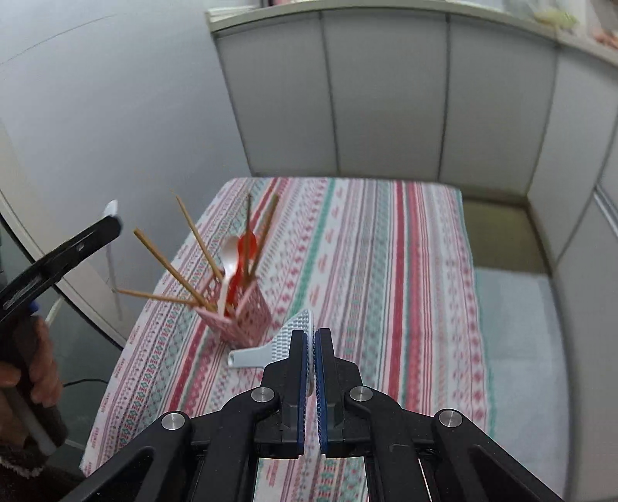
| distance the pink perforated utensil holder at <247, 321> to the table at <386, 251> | 251 millimetres |
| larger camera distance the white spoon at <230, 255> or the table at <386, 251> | The table |
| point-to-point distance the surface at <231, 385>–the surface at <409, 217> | 418 millimetres |
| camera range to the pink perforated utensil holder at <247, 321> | 323 millimetres |
